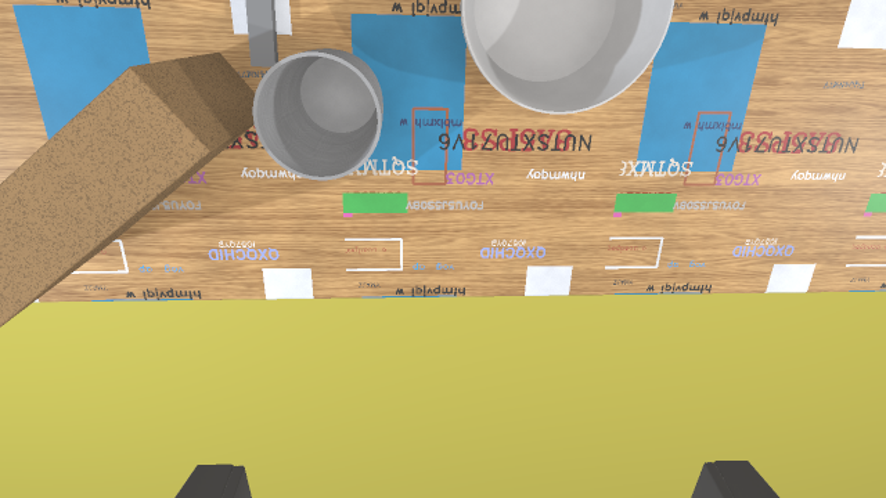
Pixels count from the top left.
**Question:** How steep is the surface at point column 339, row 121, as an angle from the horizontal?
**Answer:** 0 degrees

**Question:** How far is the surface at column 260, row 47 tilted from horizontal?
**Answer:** 0 degrees

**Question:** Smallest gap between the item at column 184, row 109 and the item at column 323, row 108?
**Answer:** 23 millimeters

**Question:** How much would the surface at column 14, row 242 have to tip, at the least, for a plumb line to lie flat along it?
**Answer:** 90 degrees

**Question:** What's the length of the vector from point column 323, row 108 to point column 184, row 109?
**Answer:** 174 millimeters

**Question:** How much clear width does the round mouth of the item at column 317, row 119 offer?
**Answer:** 86 millimeters

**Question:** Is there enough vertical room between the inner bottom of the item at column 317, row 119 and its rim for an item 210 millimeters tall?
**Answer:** No

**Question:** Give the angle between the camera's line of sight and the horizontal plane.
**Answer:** 67 degrees

